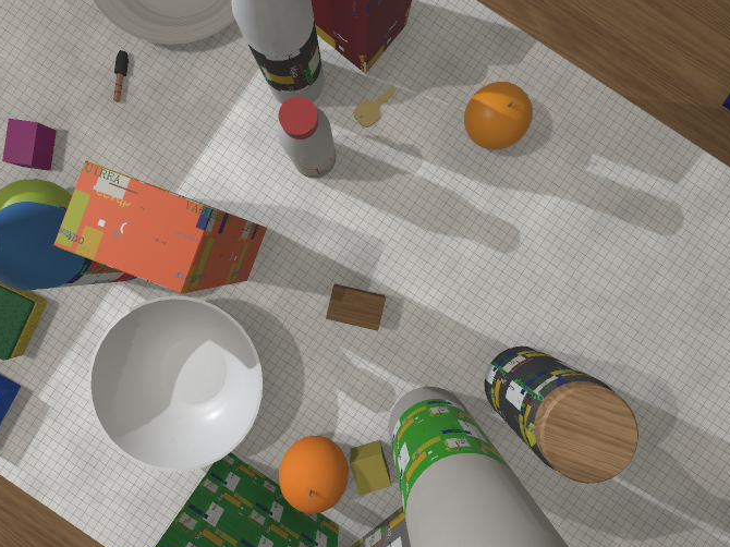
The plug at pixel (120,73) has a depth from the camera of 43.1 centimetres.
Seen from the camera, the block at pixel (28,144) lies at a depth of 41.4 centimetres.
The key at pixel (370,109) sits 44.4 centimetres from the camera.
